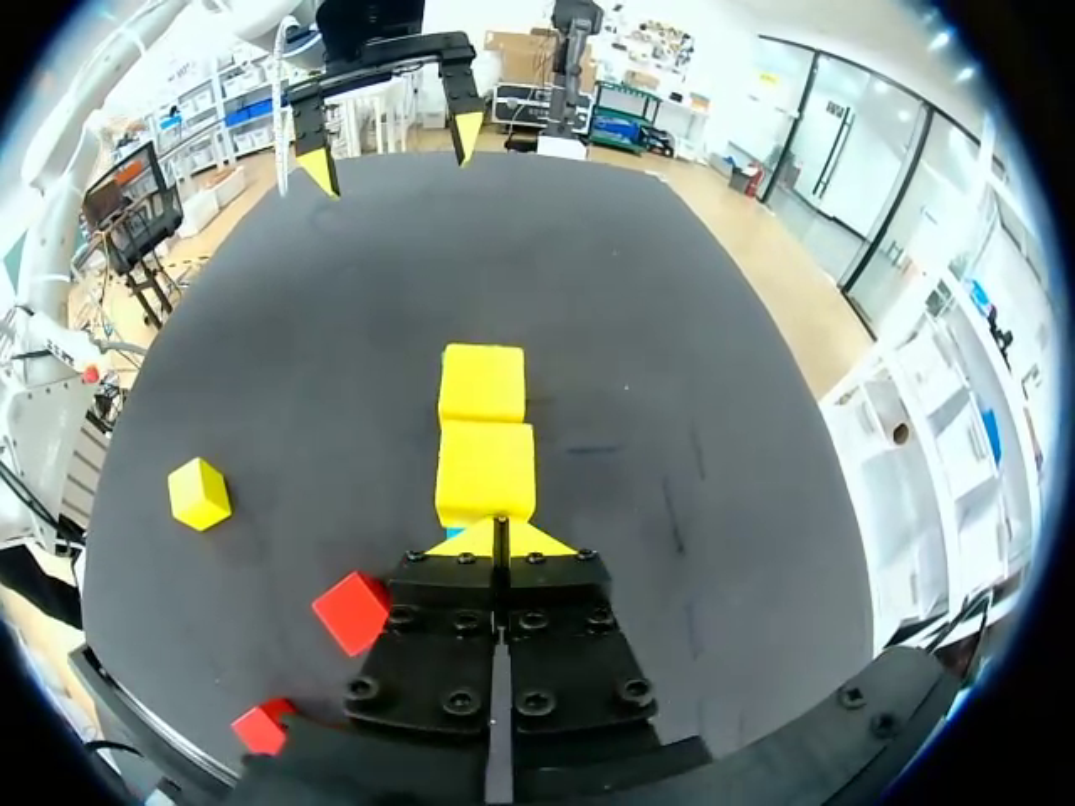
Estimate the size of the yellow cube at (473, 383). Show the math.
Real span ≈ 2.9 cm
Edge pixels: (442, 383), (524, 383)
Span in the image = 524 − 442 = 82 px
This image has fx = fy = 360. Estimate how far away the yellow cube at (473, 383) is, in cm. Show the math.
Distance = focal length × real span ÷ span in the image = 360 × 2.9 ÷ 82 = 12.7 cm
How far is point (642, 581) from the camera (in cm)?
16.7
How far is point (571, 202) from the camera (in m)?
0.408
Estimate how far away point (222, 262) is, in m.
0.298
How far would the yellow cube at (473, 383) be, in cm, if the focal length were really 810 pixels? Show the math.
Distance = focal length × real span ÷ span in the image = 810 × 2.9 ÷ 82 = 28.6 cm
